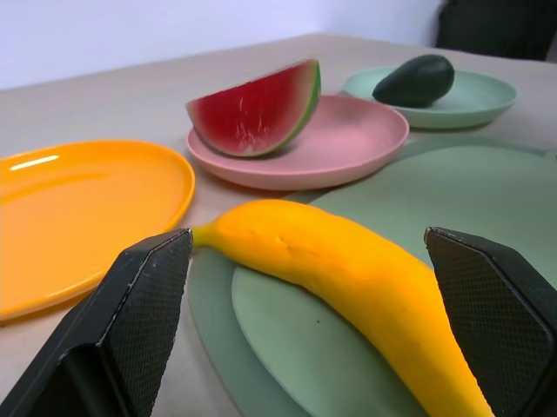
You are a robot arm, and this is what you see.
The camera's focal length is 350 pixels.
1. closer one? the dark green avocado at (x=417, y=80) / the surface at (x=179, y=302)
the surface at (x=179, y=302)
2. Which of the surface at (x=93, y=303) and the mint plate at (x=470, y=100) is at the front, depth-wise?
the surface at (x=93, y=303)
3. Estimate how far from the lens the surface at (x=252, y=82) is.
11.2 inches
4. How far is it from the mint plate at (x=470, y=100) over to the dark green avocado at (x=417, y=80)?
3.3 inches
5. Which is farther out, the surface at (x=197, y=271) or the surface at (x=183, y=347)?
the surface at (x=197, y=271)
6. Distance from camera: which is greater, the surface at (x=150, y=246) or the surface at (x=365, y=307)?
the surface at (x=365, y=307)
